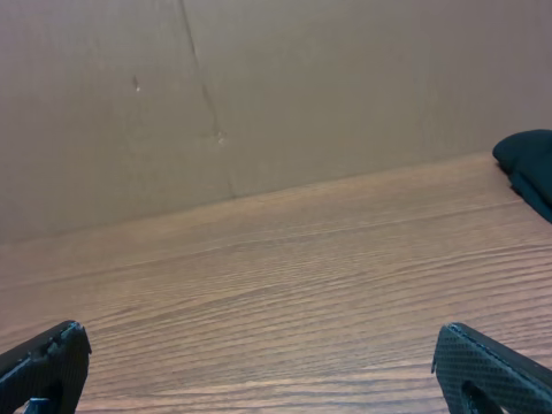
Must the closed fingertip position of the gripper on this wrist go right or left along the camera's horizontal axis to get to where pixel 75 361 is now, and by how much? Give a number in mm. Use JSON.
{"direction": "left", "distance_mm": 44}

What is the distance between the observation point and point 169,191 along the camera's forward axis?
0.639m

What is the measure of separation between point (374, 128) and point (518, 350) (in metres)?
0.383

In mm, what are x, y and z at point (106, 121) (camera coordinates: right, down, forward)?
(-269, -136, 579)

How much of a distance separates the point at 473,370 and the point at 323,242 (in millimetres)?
389

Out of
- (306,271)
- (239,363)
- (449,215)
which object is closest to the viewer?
(239,363)

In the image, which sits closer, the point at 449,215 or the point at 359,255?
the point at 359,255

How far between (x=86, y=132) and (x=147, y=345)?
382mm

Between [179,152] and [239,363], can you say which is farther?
[179,152]

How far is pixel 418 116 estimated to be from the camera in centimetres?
58.0

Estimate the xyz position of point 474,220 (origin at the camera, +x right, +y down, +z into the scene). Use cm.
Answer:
(23.1, 1.5, 44.2)

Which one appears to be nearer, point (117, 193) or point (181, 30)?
point (181, 30)

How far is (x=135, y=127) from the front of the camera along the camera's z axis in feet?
1.921

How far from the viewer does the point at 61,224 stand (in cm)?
66.8

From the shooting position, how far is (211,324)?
0.377 m

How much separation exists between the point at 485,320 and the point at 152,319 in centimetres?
32.3

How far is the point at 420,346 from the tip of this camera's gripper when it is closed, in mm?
253

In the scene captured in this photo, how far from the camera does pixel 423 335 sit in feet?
1.026

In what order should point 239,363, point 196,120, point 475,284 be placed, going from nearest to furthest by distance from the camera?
point 239,363 → point 475,284 → point 196,120

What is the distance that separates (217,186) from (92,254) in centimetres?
22.7

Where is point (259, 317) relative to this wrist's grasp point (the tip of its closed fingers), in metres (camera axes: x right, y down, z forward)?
(-0.013, 0.076, 0.277)

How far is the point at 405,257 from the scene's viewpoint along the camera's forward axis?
41.0cm

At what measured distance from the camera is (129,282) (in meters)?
0.481

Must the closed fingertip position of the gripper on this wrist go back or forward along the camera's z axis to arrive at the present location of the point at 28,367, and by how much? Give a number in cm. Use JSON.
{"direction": "back", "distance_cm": 2.5}

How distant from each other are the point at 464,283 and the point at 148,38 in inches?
19.96

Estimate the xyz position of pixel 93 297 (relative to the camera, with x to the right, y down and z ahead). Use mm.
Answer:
(-232, 115, 464)

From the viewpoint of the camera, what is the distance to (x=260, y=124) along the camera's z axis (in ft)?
1.927
